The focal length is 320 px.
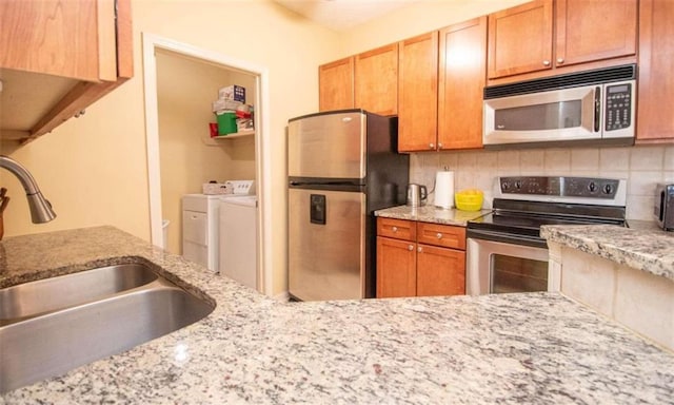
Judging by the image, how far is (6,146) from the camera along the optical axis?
1.54 meters

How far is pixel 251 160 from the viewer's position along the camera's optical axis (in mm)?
3805

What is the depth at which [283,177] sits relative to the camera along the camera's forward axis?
9.36 feet

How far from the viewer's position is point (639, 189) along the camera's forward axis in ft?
6.27

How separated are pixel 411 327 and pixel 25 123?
156 centimetres

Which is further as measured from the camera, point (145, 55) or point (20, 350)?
point (145, 55)

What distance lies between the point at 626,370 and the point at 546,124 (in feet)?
6.10

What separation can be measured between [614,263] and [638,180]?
1827 mm

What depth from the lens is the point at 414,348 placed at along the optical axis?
50 cm

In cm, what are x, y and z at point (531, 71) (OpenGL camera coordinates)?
(120, 81, -198)

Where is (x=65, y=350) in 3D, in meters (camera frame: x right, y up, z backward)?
(-0.66, -0.36, -0.79)

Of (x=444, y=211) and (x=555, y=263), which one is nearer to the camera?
(x=555, y=263)

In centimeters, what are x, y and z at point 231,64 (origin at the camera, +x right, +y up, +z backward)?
(-79, 103, -241)

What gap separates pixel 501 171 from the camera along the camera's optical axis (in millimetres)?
2432

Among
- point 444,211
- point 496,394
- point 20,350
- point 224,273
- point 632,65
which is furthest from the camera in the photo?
point 224,273

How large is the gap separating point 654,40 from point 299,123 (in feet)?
7.16

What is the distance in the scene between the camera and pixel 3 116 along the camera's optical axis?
1.00 meters

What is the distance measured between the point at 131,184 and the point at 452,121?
2.16 metres

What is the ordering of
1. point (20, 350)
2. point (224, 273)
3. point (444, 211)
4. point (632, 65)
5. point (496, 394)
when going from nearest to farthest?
point (496, 394) → point (20, 350) → point (632, 65) → point (444, 211) → point (224, 273)

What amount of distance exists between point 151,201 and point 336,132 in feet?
4.41

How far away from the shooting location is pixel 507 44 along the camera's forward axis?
2.06 meters

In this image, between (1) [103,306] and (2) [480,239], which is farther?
(2) [480,239]

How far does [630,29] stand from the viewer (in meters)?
1.68
